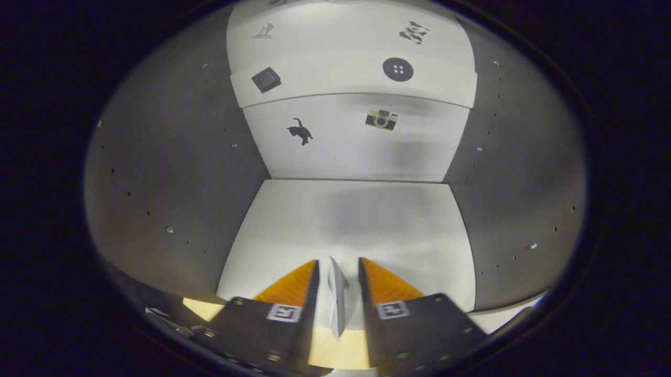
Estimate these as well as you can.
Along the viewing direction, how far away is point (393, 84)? 0.165 meters or so.
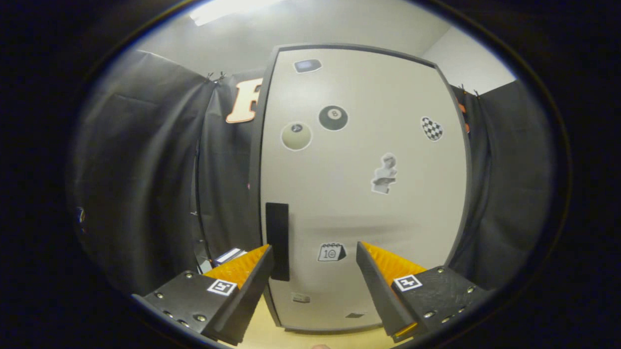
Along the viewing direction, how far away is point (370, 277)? 0.094 meters or so.
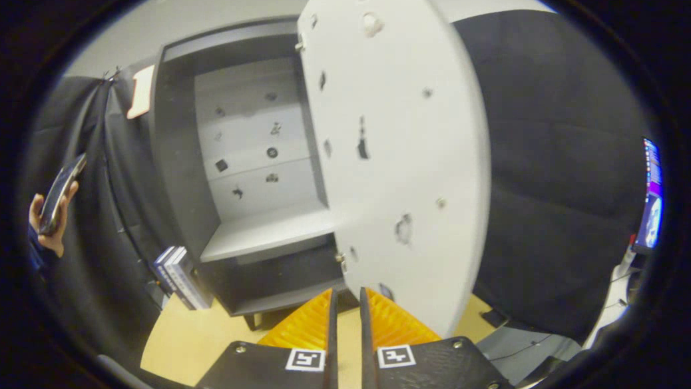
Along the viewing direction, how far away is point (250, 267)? 0.678 meters or so.
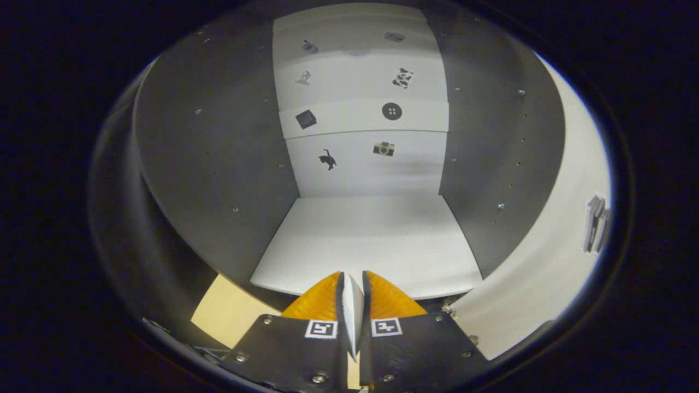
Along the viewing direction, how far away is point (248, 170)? 0.241 meters or so.
